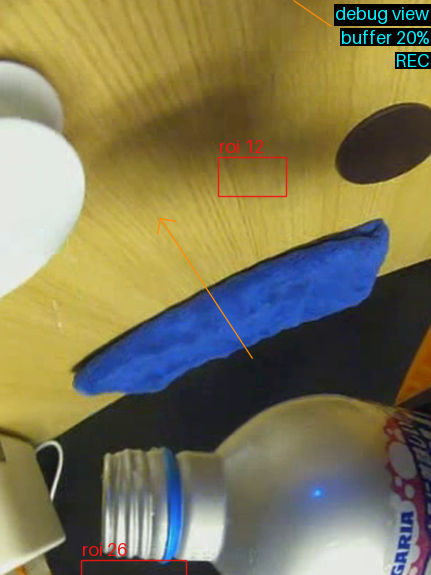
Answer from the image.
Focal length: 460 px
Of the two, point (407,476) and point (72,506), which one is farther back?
Point (72,506)
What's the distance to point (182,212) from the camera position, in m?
Around 0.306 metres
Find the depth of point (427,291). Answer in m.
Around 0.541 metres
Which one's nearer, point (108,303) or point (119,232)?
Point (119,232)
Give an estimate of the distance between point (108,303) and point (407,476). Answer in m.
Around 0.308 metres
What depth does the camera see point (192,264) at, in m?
Around 0.370 metres
